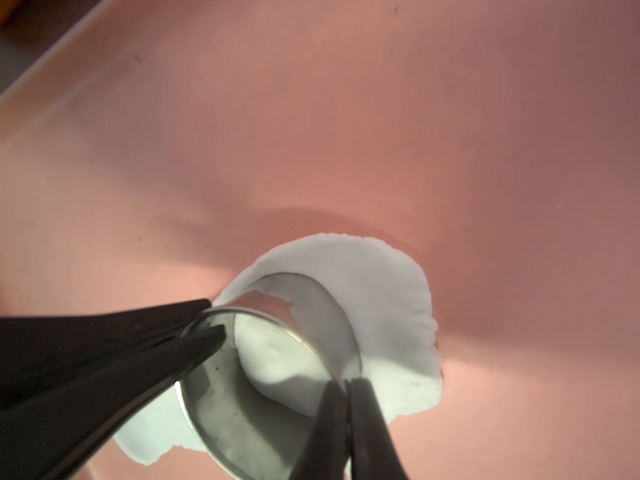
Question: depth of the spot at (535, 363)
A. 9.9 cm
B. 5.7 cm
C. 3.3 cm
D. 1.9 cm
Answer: A

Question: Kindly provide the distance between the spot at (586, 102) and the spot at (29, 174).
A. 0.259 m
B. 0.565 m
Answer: A

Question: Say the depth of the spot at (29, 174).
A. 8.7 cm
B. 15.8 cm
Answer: B

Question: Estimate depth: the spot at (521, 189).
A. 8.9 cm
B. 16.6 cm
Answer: A

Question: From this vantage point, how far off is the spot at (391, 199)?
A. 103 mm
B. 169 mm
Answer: A

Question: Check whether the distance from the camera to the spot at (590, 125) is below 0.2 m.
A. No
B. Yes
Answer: B

